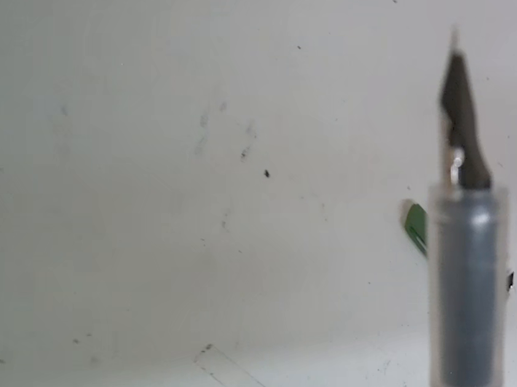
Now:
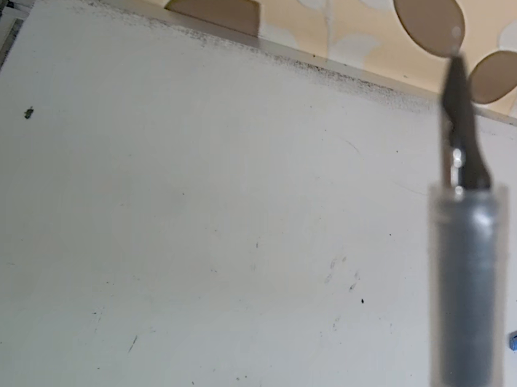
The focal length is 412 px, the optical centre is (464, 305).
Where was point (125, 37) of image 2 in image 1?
out of view
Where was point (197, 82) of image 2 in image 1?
out of view
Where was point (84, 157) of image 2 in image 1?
out of view
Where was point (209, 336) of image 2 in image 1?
[13, 281]
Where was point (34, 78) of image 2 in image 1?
out of view
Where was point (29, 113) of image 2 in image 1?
out of view
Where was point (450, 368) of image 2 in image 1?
on the gripper
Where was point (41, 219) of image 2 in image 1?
out of view
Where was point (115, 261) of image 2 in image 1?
out of view
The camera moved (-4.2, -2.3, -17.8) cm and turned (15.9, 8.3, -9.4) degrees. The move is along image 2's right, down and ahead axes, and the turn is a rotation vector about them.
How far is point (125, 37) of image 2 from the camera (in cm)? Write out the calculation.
Match in image 1: out of view, so can't triangulate
Depth: about 42.6 cm
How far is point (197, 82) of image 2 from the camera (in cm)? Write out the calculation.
Match in image 1: out of view, so can't triangulate
Depth: about 43.9 cm
